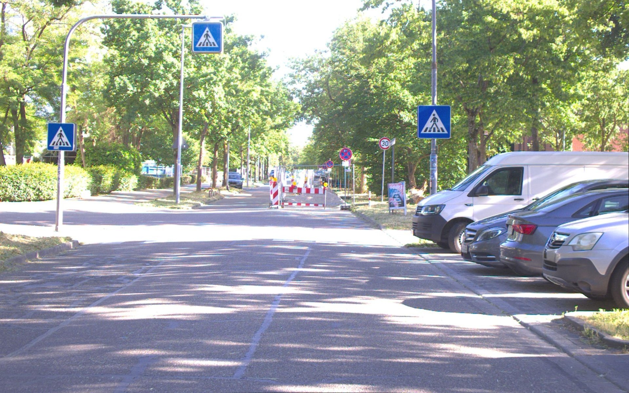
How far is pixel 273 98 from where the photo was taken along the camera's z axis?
75354 mm

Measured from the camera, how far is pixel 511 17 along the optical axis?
3579cm

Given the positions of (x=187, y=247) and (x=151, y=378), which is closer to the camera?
(x=151, y=378)

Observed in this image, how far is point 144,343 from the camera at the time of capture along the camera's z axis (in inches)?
388

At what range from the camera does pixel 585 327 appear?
11.3m

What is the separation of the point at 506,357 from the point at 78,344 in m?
3.73

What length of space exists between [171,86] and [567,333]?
47.4 m

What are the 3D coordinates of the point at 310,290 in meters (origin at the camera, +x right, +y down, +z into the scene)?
(-0.03, 1.27, 14.60)

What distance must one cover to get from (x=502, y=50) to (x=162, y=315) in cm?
2648

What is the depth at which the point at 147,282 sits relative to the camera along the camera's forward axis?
617 inches

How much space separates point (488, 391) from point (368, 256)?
13.3 m

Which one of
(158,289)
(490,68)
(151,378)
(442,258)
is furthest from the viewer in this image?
(490,68)

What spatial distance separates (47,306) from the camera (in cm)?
1291

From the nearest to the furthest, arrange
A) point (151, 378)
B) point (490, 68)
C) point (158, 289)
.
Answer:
point (151, 378) → point (158, 289) → point (490, 68)

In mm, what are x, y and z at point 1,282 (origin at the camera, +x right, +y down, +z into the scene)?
(-4431, 1274, 16007)

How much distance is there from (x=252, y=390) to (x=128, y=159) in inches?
2695

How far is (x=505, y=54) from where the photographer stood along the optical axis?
34970 millimetres

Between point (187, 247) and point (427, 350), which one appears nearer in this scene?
point (427, 350)

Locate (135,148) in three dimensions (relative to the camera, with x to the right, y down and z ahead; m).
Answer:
(-12.14, -3.00, 76.85)

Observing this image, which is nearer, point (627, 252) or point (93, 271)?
point (627, 252)

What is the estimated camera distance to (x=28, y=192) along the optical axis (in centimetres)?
4977

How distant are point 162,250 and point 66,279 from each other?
6016 mm

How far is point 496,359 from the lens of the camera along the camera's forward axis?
31.1ft
